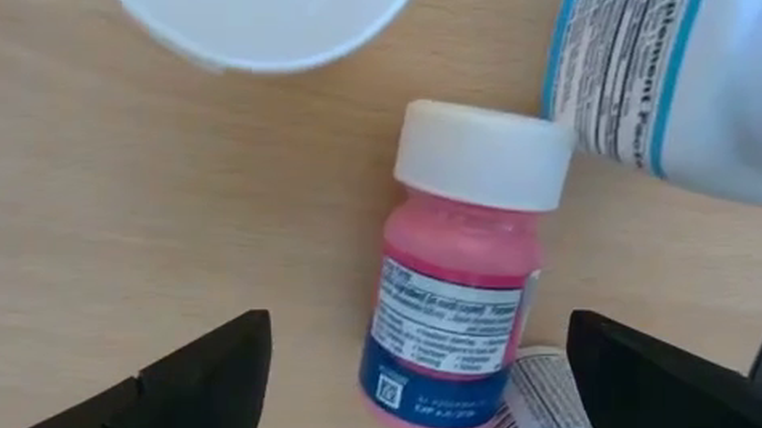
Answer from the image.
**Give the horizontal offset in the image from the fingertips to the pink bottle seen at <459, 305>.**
0.3in right

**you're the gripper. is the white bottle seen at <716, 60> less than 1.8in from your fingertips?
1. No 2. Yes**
1

